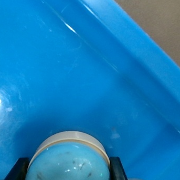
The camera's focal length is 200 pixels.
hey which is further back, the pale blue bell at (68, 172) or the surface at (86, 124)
surface at (86, 124)

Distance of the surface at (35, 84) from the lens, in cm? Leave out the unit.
14.3

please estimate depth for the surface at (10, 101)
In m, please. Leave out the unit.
0.144

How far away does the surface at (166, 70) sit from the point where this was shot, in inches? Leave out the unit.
4.7

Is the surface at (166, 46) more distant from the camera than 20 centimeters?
No.

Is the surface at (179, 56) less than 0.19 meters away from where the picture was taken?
Yes.

